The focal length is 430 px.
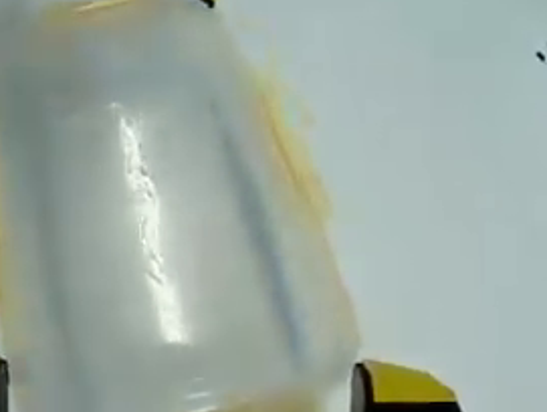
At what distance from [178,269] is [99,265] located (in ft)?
0.107

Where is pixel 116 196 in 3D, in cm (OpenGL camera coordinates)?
(-6.8, 0.3, -17.6)

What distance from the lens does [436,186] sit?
0.244 m

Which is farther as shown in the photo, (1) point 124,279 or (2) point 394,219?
(2) point 394,219

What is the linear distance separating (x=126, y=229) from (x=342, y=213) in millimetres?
112

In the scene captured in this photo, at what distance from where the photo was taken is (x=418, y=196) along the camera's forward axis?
23.9 centimetres

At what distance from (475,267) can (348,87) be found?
13.4 cm

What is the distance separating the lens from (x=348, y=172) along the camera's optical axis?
23.5cm

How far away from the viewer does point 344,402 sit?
7.46 inches

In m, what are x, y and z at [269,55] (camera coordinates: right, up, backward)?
(0.000, 0.094, -0.256)

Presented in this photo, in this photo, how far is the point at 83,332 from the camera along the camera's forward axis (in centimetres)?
15.2

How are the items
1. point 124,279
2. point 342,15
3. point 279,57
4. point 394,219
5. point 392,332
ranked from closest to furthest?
point 124,279 → point 392,332 → point 394,219 → point 279,57 → point 342,15

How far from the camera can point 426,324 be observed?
0.212 metres

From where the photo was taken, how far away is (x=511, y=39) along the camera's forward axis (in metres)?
0.323

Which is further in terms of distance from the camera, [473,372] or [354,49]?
[354,49]

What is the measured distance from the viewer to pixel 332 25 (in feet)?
0.912

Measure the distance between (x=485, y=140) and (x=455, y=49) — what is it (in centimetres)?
8.1

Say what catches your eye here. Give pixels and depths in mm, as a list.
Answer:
- tabletop (495, 108): 282 mm
